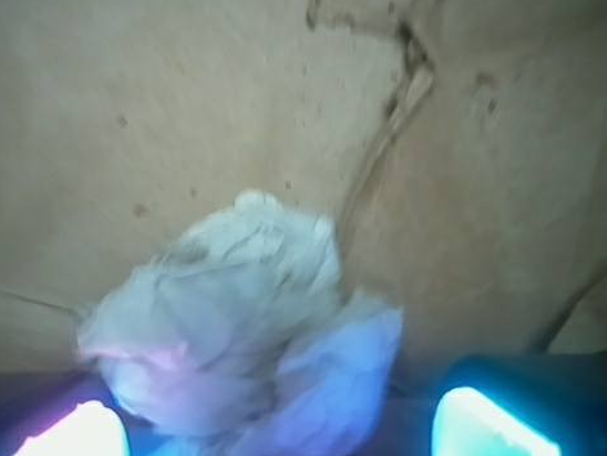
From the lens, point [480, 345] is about 10 cm away.
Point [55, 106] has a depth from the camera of 9 cm.
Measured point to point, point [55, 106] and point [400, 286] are 9 cm apart.
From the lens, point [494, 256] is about 10 cm away.
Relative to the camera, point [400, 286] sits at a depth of 10 cm.
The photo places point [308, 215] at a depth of 10 cm.
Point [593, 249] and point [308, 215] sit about 7 cm from each other.
